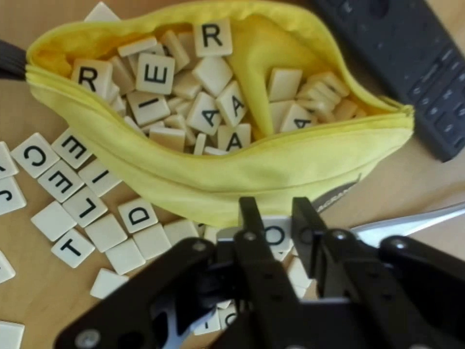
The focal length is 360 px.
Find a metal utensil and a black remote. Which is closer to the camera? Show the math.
Metal utensil: at (427, 224), depth ≈ 25.3 cm
Black remote: at (427, 73), depth ≈ 20.6 cm
Compare the depths: 20.6 < 25.3
Closer to the camera: black remote
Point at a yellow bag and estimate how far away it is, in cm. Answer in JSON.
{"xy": [283, 180], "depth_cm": 18.1}
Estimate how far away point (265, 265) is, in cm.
10.3
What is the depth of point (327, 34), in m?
0.178
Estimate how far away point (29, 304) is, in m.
0.223
